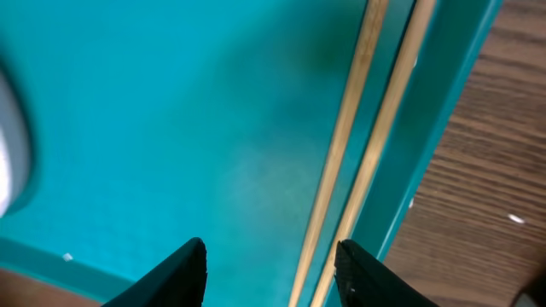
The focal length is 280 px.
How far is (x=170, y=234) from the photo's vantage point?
0.18 meters

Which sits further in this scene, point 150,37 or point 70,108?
point 70,108

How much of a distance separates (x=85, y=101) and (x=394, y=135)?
166mm

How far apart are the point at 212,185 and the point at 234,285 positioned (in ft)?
0.26

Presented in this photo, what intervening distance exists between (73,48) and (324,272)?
188 millimetres

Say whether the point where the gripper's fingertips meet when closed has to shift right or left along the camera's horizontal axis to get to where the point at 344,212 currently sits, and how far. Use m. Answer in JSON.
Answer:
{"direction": "right", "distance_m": 0.039}

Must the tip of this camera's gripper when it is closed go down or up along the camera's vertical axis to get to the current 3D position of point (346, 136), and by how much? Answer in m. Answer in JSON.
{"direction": "up", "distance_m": 0.043}

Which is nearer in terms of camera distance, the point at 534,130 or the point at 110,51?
the point at 534,130

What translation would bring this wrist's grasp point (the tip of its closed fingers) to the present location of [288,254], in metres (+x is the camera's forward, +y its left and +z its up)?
(0.073, -0.011, -0.027)

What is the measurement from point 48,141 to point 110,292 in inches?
4.83

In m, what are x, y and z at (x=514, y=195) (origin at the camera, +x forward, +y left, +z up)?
(0.127, -0.113, -0.020)

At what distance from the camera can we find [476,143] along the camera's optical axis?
122 mm

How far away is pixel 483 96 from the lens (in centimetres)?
11.4

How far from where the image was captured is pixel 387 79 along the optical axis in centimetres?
11.8

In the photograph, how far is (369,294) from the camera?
0.214ft

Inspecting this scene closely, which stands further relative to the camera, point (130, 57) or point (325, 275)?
point (325, 275)

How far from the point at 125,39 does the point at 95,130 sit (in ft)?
0.20

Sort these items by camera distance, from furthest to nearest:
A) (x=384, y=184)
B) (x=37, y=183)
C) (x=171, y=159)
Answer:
(x=37, y=183)
(x=171, y=159)
(x=384, y=184)

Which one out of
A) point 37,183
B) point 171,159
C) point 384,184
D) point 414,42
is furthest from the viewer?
point 37,183

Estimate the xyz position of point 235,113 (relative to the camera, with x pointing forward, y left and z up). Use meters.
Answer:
(0.140, 0.017, 0.019)

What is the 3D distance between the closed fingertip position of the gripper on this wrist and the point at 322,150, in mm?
61

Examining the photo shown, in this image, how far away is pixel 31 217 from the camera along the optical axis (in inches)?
8.31

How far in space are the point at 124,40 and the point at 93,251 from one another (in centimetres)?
16.3

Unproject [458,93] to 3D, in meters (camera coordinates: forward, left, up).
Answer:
(0.101, -0.069, 0.022)

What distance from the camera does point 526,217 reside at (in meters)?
0.13

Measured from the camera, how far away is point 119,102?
153mm

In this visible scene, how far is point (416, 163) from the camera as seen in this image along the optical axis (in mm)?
114
